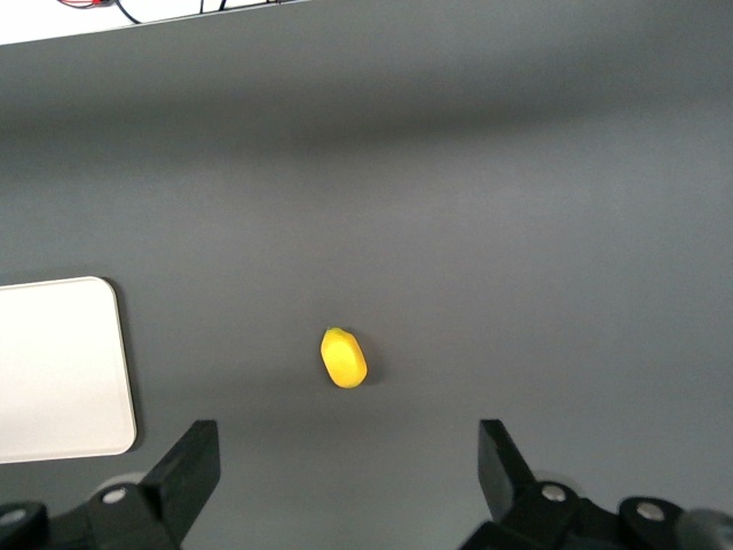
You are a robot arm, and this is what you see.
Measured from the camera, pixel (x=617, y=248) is 58cm away.
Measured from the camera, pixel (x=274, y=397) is 62cm away.
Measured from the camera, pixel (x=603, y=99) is 56cm away.
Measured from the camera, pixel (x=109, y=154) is 61cm away.
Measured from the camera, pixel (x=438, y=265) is 59cm away.
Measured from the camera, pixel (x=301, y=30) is 58cm away.
